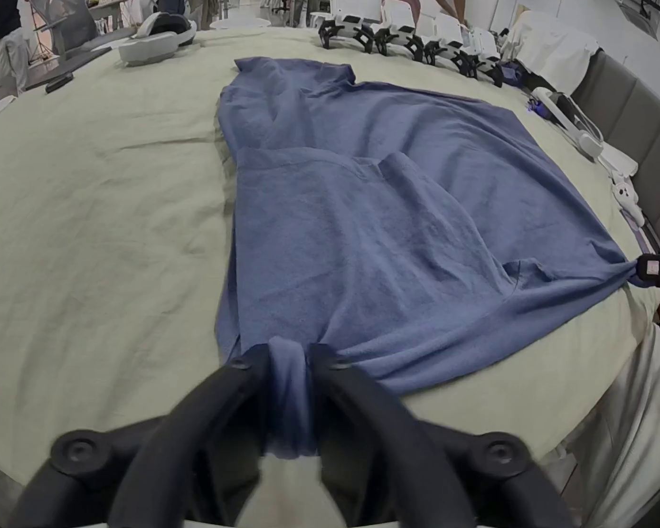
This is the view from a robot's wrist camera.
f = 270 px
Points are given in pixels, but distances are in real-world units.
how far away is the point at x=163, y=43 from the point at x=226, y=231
~58.6cm
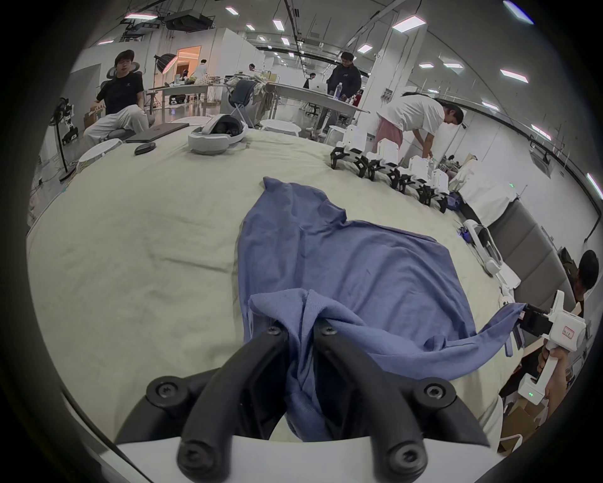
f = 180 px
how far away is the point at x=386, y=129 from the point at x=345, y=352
~163.7cm
